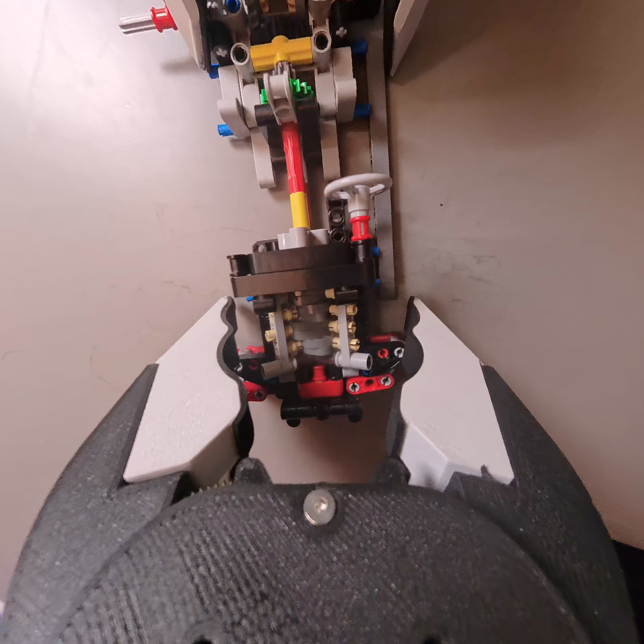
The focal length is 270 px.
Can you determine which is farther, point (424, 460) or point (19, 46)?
point (19, 46)

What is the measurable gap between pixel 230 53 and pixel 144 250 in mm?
101

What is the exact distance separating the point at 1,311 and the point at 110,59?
14.9cm

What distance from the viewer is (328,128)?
0.13 meters

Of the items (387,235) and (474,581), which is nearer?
(474,581)

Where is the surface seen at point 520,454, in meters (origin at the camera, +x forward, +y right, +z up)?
(0.063, 0.046, -0.031)

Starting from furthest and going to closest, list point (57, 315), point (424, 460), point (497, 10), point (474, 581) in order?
point (57, 315) → point (497, 10) → point (424, 460) → point (474, 581)

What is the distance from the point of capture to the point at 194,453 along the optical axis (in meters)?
0.06

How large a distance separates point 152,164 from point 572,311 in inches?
9.55

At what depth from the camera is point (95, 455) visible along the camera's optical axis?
6.2cm

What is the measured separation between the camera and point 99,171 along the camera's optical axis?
0.14 m

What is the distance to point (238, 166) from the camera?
140mm

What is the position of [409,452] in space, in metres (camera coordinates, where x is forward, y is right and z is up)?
(0.070, 0.023, -0.034)

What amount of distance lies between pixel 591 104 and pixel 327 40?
0.13 m

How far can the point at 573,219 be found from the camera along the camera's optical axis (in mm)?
143

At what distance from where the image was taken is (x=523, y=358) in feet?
0.53

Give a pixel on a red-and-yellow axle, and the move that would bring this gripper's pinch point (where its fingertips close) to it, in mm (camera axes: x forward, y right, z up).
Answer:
(296, 174), offset (-34, -11, 50)

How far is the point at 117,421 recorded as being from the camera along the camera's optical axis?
0.228 ft
